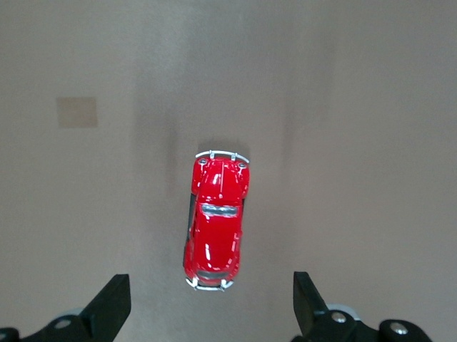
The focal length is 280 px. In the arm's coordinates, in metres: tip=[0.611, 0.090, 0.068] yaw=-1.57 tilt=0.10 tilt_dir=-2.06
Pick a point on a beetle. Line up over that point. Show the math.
Beetle: pixel (215, 221)
Spot straight below the gripper: (211, 248)
Offset right in the image ≈ 0.003 m
Offset up in the image ≈ 0.021 m
Image right, in the arm's axes = (cos(yaw), sin(yaw)) = (cos(-1.57), sin(-1.57)) = (0.001, -1.000)
Image up, in the arm's axes = (-sin(yaw), cos(yaw)) = (1.000, 0.001)
Move = offset right × image right + offset up × image up = 0.003 × (0.001, -1.000) + 0.021 × (1.000, 0.001) = (0.021, -0.003) m
Goal = tip + move = (0.611, 0.090) + (0.021, -0.003) = (0.632, 0.087) m
Distance to move = √(0.021² + (-0.003)²) = 0.021 m
Lined up before the move (within 0.02 m)? 0.021 ≥ 0.02, so no
